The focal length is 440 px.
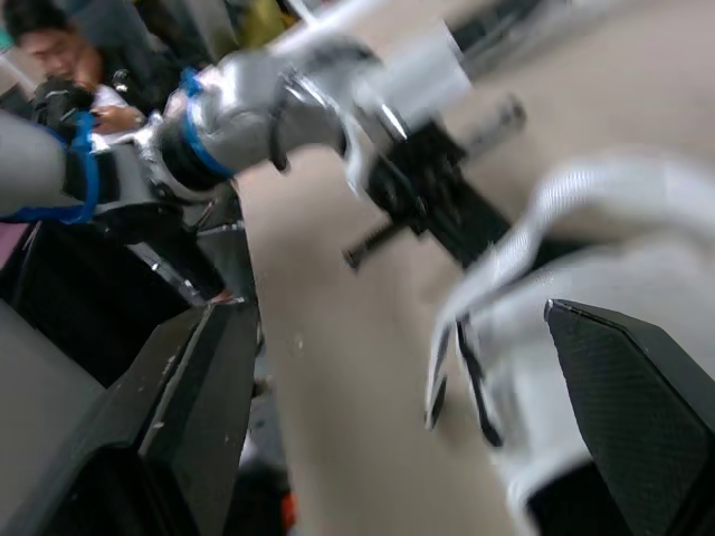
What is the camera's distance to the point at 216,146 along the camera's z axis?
0.304 metres

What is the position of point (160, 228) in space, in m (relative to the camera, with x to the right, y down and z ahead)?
(-0.166, -0.036, 0.364)

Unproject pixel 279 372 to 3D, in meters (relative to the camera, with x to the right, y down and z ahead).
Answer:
(-0.051, 0.065, 0.282)

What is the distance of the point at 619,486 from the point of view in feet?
0.254

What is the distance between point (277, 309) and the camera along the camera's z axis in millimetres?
321

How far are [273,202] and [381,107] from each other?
0.822 ft

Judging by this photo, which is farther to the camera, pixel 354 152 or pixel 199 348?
pixel 354 152

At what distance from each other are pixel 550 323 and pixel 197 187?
0.296 m

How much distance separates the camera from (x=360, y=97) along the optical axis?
0.194 metres

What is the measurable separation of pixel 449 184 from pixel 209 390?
0.624 feet

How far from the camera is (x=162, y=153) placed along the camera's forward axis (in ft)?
1.058

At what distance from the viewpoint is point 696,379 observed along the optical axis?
0.215 feet

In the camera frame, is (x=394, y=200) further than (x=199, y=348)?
Yes

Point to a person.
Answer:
(45, 32)

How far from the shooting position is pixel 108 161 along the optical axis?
33.7 cm

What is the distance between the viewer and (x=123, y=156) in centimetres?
34.2

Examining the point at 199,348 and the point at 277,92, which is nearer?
the point at 199,348

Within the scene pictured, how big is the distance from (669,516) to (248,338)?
0.079 meters
